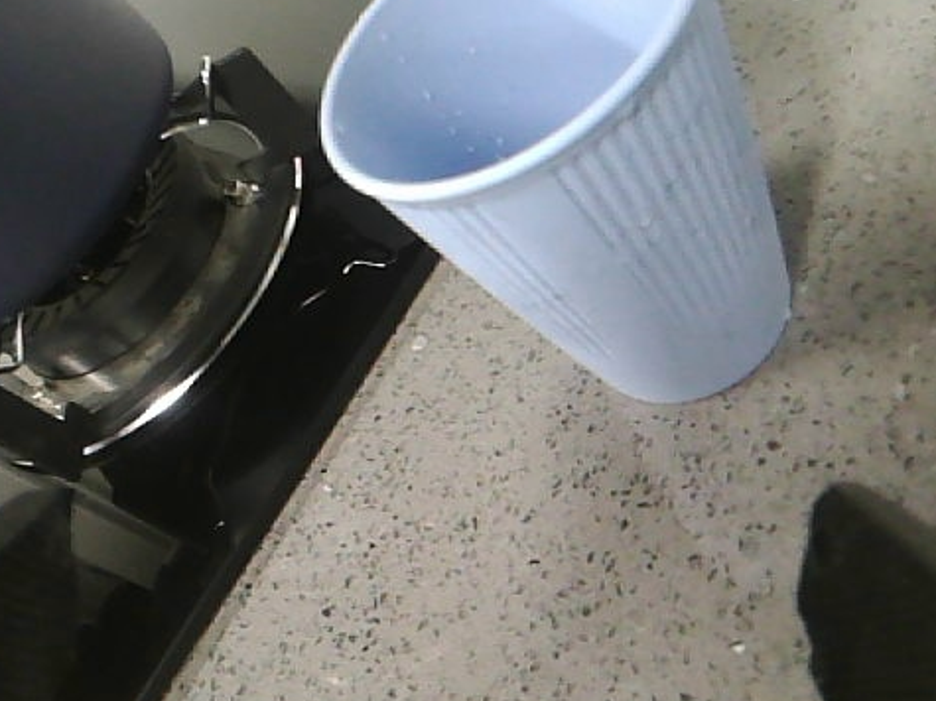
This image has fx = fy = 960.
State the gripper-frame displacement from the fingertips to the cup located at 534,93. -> Go 20mm to the right, 36mm up and 127mm forward.
